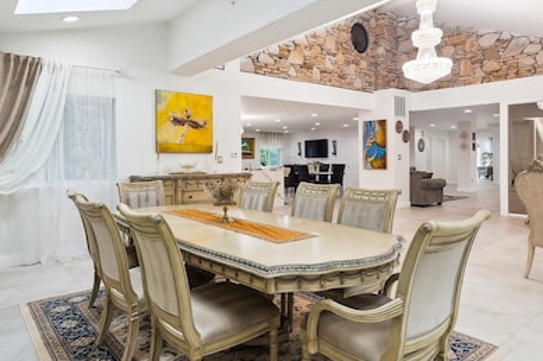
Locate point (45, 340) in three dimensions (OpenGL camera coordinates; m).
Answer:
(-1.47, -1.04, -2.74)

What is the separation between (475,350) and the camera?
8.05 feet

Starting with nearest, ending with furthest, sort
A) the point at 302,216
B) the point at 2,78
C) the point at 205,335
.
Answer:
the point at 205,335
the point at 302,216
the point at 2,78

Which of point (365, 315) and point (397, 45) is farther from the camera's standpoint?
point (397, 45)

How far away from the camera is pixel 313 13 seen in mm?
2913

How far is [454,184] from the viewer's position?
44.2 feet

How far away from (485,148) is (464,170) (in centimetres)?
280

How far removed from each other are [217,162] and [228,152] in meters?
0.27

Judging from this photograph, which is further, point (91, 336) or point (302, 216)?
point (302, 216)

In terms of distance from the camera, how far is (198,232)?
2.59m

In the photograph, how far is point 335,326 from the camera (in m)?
1.80

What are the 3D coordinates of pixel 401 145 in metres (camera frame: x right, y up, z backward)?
(2.94, 0.81, -8.70)

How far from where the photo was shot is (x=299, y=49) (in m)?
7.42

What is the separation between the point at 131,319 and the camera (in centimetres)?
232

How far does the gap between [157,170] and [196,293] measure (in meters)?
3.47

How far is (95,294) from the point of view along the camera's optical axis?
3213 mm

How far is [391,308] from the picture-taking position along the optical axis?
1.50 meters

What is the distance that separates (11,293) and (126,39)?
315cm

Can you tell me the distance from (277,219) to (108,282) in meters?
1.18

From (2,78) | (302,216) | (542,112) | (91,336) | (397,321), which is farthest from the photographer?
(542,112)

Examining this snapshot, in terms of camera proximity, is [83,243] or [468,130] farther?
[468,130]

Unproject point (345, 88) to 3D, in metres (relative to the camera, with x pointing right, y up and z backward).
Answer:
(1.60, 1.99, -8.22)

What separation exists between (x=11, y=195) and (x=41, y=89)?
1217 millimetres
